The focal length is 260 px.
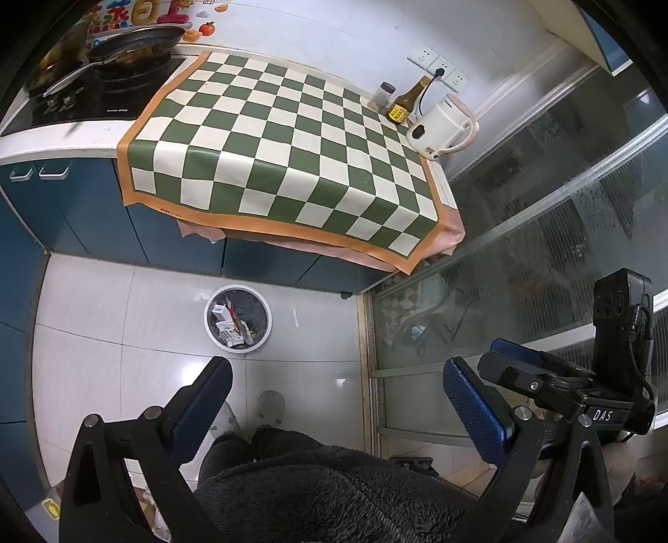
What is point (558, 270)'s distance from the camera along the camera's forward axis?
0.50m

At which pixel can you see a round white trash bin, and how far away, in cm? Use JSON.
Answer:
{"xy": [237, 319], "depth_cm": 92.4}

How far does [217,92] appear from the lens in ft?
1.64

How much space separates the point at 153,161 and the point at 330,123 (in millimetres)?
482

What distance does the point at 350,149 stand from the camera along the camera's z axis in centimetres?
61.6

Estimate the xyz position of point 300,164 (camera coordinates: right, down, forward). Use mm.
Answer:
(-78, -259, 515)

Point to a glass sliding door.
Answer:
(542, 250)

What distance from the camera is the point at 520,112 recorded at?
0.61 metres

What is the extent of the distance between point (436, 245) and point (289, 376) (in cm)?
83.3

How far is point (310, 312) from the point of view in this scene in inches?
49.98

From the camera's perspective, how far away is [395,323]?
1.23 meters

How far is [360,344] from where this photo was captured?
4.393 ft

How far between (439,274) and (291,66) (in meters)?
1.00

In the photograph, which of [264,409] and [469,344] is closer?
[469,344]

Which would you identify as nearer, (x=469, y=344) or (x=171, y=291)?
(x=469, y=344)

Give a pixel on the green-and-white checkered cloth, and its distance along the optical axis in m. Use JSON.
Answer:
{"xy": [288, 141], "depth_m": 0.527}

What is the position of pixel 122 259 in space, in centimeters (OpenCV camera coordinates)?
(-91.3, -10.6, 81.0)

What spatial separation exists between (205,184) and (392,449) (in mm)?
1435

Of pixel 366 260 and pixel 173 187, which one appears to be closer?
pixel 173 187

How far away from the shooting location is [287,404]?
3.464 ft
